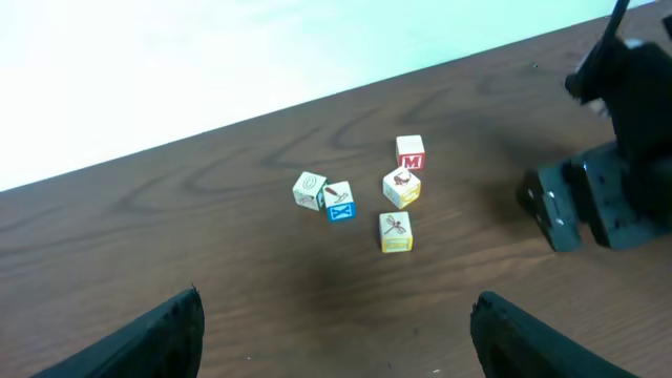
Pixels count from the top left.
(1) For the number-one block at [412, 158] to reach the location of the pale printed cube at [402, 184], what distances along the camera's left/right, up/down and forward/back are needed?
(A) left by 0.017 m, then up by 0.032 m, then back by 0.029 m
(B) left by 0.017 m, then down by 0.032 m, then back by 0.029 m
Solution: (B) left by 0.017 m, then down by 0.032 m, then back by 0.029 m
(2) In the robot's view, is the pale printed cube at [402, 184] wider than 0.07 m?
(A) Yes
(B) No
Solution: (B) No
